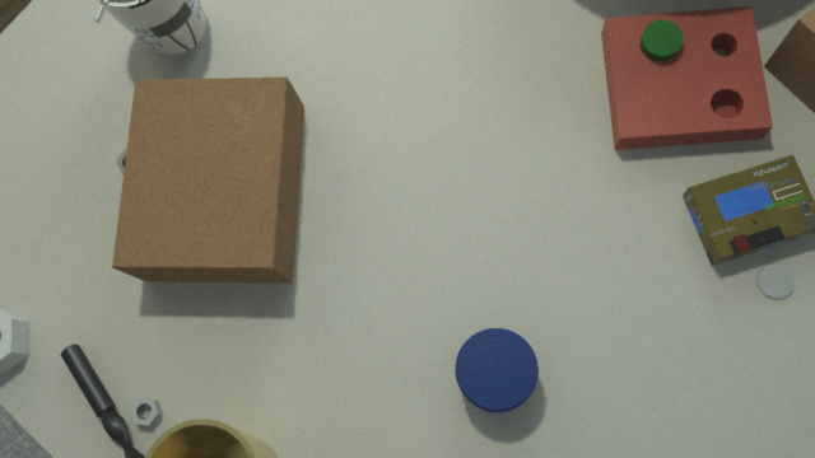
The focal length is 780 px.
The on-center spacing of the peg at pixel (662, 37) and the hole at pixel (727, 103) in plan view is 2.3in.
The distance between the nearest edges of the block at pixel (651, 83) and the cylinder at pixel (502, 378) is 5.6in.
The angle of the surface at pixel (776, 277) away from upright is 90°.
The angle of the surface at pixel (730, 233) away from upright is 90°.
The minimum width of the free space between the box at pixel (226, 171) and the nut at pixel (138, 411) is 3.0in.
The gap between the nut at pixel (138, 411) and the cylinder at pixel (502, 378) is 7.6in.
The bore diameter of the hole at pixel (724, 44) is 0.7in.
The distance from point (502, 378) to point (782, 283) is 7.3in.
